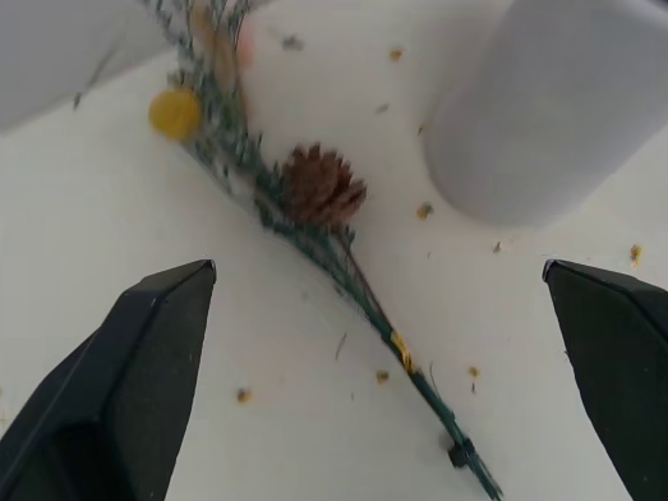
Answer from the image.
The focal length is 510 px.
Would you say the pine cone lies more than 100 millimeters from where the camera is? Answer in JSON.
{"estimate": true}
